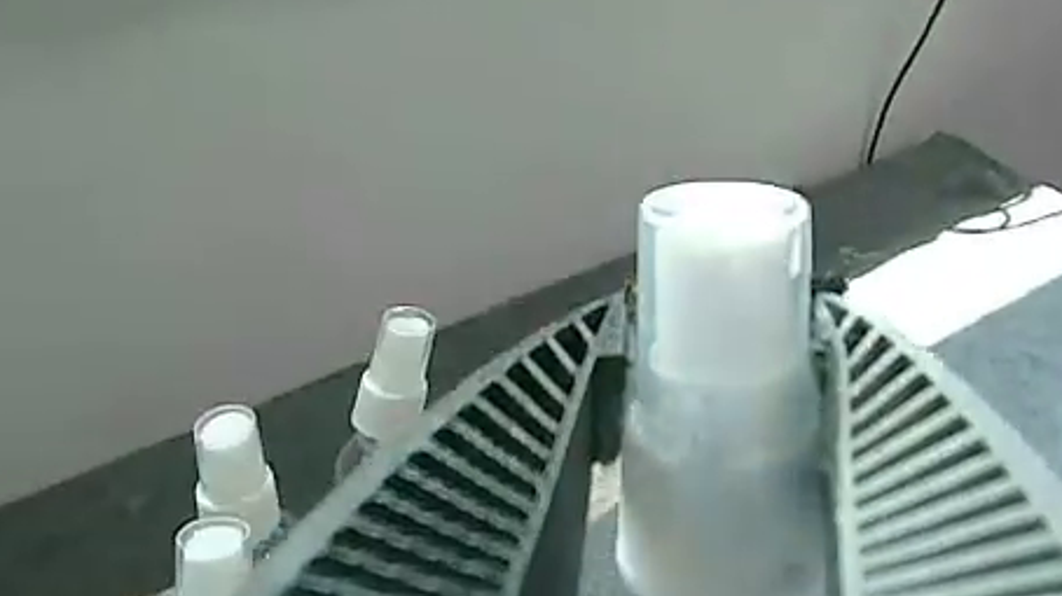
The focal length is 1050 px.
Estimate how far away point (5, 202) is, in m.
0.41
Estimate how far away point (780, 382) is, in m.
0.12
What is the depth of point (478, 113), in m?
0.54
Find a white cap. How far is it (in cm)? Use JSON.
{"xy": [391, 386], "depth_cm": 34.4}
